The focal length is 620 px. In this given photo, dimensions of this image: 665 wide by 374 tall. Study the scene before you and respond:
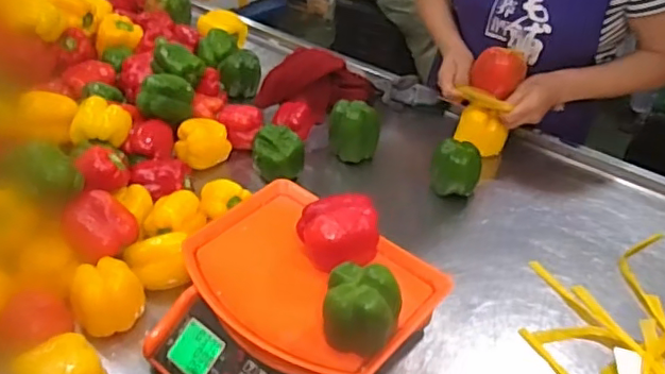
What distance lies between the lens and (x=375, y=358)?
642 millimetres

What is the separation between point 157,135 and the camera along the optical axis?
1.054m

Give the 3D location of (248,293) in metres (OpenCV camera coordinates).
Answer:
(-0.099, 0.125, 0.724)

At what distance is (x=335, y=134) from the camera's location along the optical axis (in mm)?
1082

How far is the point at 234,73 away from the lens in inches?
48.81

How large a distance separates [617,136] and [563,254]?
1881 mm

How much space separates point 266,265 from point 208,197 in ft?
0.729

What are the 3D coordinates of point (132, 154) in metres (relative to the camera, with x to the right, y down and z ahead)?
(-0.320, -0.052, 0.988)

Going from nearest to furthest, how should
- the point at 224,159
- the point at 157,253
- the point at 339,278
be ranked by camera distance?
the point at 339,278, the point at 157,253, the point at 224,159

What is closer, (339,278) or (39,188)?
(339,278)

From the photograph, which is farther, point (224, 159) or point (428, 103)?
point (428, 103)

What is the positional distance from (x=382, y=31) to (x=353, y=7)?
0.149m

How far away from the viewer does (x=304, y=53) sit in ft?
3.992

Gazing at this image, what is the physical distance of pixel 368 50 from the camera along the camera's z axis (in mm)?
2516

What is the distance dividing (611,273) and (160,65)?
838mm

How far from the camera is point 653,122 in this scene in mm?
1733

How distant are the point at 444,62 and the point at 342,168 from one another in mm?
278

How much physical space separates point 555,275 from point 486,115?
332 millimetres

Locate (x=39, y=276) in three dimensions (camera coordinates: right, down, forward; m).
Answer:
(-0.377, 0.115, 0.796)

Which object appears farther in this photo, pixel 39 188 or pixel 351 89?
pixel 351 89

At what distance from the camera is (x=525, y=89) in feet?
3.516

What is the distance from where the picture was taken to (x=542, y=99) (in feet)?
3.532

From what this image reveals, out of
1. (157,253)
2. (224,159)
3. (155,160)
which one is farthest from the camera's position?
(224,159)
